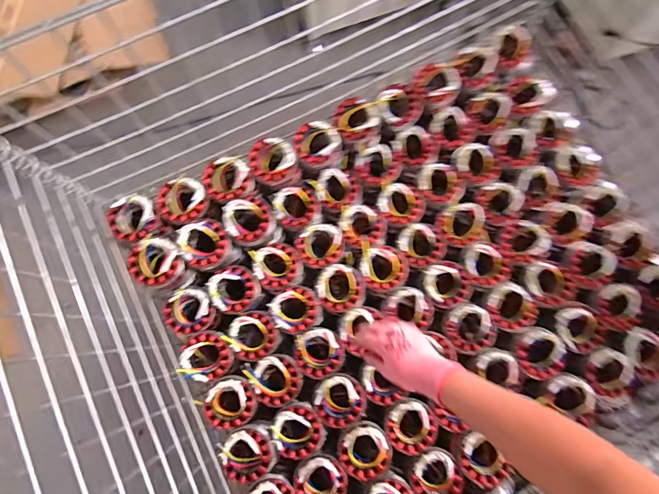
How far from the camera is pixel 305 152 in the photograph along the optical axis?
0.790 metres

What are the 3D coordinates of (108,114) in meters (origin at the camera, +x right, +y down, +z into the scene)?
(-0.289, -0.173, 0.523)

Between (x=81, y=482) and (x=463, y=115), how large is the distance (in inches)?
32.22

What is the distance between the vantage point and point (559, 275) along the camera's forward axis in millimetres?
731

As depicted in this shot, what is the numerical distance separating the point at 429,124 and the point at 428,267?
0.294m

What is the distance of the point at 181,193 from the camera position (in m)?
0.755

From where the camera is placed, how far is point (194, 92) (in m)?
0.564

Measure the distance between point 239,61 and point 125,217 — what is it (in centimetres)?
35.7

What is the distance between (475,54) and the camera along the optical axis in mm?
785

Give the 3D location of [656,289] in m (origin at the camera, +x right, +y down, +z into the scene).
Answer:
(0.609, 0.078, 0.729)

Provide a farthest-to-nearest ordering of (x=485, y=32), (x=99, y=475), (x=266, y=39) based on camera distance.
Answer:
1. (x=485, y=32)
2. (x=266, y=39)
3. (x=99, y=475)

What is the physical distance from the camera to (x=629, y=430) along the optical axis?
70.7 cm

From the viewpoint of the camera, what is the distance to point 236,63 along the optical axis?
0.561 metres

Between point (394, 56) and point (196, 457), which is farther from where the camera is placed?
point (394, 56)

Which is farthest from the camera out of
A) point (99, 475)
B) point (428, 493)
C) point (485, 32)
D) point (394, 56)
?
point (485, 32)

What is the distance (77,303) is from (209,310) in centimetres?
24.0

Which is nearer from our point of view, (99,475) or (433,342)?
(99,475)

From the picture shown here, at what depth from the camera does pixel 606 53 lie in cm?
72.5

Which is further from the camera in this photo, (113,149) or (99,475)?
(113,149)

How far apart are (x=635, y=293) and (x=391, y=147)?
52.9 cm

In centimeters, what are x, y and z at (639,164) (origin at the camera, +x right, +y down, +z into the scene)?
(60.0, -16.0, 75.8)

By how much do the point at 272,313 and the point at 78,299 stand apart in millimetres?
307

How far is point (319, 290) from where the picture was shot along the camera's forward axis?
2.393 ft
